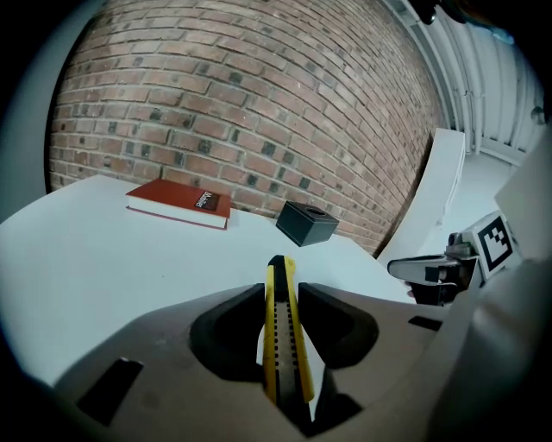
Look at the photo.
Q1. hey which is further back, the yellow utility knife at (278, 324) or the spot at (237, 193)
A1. spot at (237, 193)

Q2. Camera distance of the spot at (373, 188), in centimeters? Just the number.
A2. 61.8

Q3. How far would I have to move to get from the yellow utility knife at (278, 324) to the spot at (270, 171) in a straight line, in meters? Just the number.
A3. 0.422

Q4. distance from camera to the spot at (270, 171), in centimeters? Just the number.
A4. 42.4

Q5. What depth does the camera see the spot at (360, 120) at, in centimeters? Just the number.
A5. 41.7

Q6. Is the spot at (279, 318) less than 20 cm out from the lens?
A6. Yep.

